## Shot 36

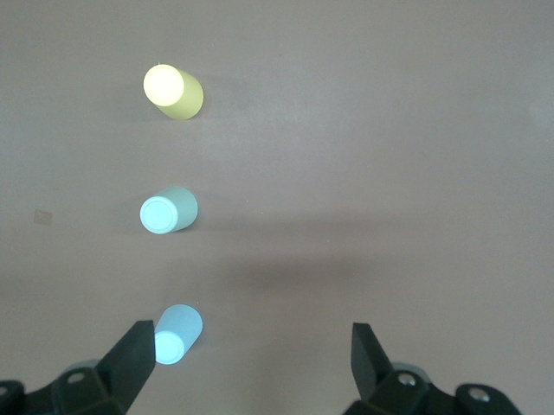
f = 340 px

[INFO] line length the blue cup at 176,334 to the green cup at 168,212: 19.2 cm
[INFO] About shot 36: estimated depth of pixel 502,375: 61.2 cm
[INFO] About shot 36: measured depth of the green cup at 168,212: 48.4 cm
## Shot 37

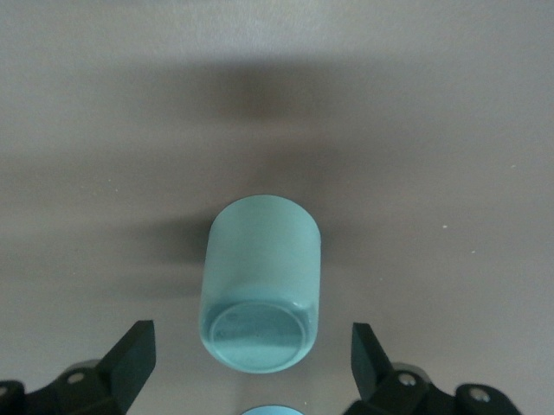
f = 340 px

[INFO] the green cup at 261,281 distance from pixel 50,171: 15.7 cm
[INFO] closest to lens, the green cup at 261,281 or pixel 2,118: The green cup at 261,281
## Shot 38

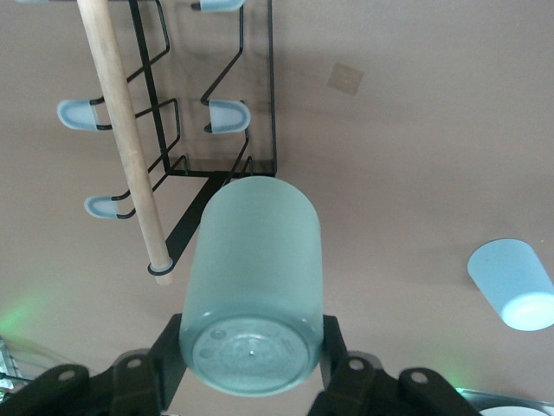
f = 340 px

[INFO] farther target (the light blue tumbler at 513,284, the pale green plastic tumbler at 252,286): The light blue tumbler
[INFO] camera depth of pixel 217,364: 13.5 cm
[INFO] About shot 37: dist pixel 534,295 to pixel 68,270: 34.7 cm
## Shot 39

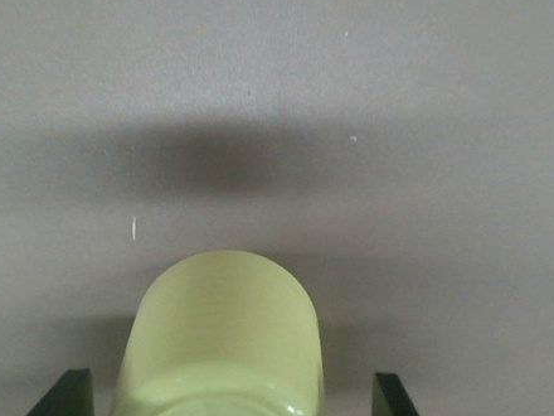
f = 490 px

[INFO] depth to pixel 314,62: 18.5 cm
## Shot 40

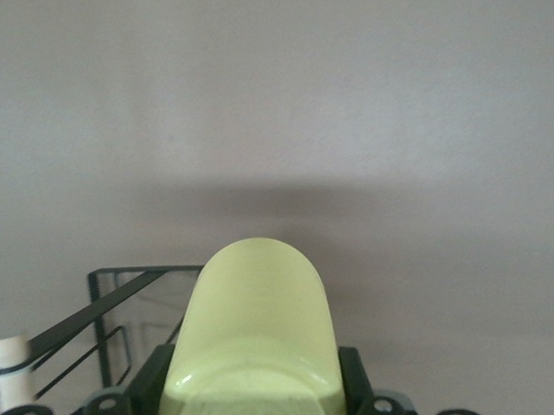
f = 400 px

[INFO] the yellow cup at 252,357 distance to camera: 10.8 cm
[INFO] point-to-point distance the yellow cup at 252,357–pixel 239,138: 24.6 cm
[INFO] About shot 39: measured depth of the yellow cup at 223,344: 12.6 cm
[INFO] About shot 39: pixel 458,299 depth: 20.3 cm
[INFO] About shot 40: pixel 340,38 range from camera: 31.1 cm
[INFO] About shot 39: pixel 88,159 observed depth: 18.4 cm
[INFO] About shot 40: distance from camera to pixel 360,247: 32.8 cm
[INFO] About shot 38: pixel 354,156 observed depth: 36.7 cm
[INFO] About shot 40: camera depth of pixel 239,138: 33.2 cm
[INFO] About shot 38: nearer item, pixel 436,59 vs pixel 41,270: Pixel 436,59
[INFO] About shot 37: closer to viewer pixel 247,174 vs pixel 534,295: Pixel 247,174
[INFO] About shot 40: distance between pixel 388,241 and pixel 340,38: 16.5 cm
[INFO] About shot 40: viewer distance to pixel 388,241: 32.4 cm
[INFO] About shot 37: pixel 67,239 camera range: 22.8 cm
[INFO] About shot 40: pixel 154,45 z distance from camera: 33.3 cm
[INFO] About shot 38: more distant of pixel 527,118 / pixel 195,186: Pixel 195,186
